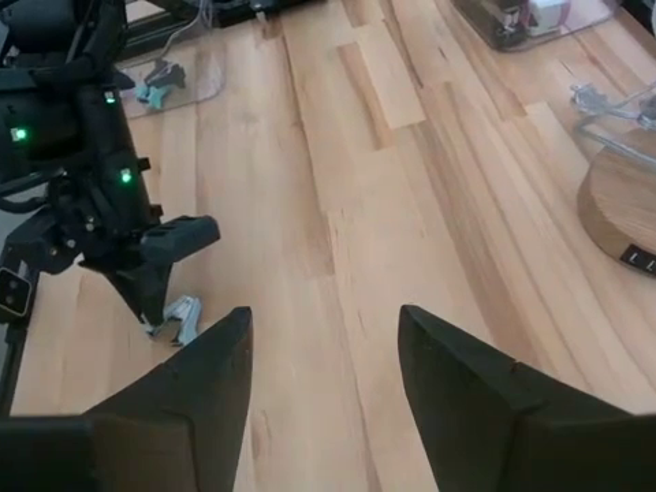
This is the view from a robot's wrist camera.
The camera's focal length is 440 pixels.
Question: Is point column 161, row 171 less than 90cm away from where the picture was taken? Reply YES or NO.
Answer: YES.

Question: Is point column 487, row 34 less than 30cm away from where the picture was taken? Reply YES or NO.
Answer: NO.

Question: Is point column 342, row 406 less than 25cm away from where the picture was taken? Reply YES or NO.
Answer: NO.

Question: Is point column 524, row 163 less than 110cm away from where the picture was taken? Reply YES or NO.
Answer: YES.

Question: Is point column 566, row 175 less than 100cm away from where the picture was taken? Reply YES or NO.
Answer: YES.

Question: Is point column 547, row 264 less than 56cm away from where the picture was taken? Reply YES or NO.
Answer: YES.

